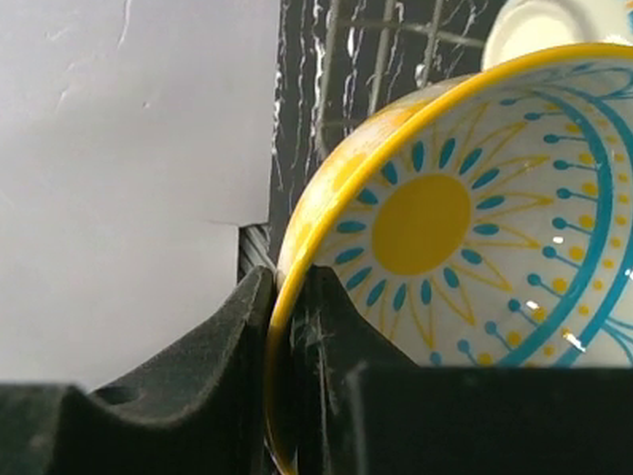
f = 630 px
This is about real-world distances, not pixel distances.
- How much is the distance from pixel (194, 84) to pixel (447, 205)?
- 54.6 centimetres
- What is the distance between the camera and pixel (609, 355)?
- 17.7 centimetres
- I'd like the distance from the camera to pixel (384, 218).
- 16.5 centimetres
